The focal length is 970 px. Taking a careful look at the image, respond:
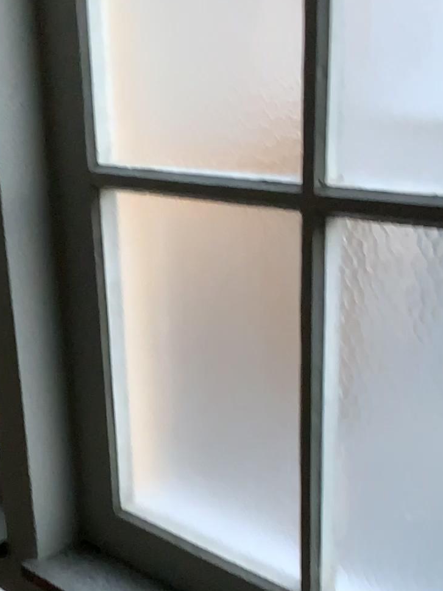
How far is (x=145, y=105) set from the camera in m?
2.06

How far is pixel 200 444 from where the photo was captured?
2.17 metres

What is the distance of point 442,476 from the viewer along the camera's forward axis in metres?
1.69

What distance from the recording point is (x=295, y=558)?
2.01 meters

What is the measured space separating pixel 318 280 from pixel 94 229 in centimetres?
64

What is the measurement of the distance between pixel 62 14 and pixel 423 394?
3.71 ft

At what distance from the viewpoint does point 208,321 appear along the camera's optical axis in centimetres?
205

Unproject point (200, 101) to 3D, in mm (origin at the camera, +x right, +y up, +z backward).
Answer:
(-44, 374, -1934)

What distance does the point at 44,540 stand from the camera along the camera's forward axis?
2391mm

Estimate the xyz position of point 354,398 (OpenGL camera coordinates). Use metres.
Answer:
(0.24, -0.19, -1.80)

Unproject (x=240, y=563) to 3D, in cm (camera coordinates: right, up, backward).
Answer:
(5, -60, -215)

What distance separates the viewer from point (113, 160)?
2159 mm

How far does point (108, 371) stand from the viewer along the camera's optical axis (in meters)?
2.31

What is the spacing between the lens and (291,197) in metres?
1.79
